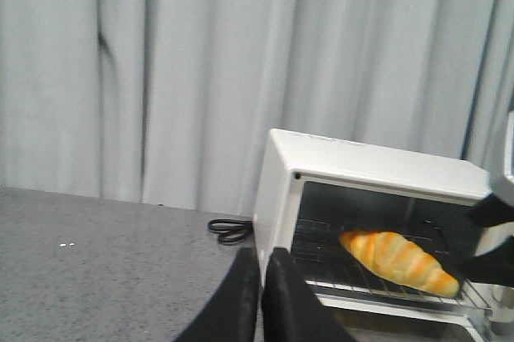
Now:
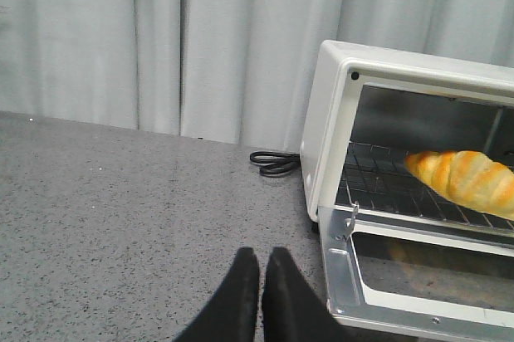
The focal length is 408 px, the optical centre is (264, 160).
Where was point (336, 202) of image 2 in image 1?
hidden
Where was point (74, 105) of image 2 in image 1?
[39, 175]
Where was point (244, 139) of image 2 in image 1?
[202, 204]
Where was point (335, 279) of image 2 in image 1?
out of view
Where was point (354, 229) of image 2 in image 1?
hidden
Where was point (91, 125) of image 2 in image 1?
[56, 195]
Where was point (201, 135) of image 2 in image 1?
[162, 202]
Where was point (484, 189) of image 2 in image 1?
[400, 266]
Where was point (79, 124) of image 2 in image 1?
[44, 194]
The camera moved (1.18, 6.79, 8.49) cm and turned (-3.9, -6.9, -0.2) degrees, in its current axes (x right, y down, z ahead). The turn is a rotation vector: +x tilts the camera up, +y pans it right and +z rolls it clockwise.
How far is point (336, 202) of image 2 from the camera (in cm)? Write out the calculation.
In image 1: hidden, so can't triangulate
Estimated depth: about 46.0 cm
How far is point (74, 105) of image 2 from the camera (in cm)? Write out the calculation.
In image 1: (39, 175)
Lens distortion: small
With the camera's turn undone = (39, 175) rotated by (3.9, 6.9, 0.2) degrees = (99, 146)
Disparity in y = 146 - 105 = 41 px
Pixels from centre = 146 - 160 = -14 px
Depth = (focal length * move down - pixels from centre * move ahead) / disparity = (408 * 6.79 - (-14) * 8.49) / 41 = (2770.32 - (-118.86)) / 41 = 2889.18 / 41 = 70.5 cm
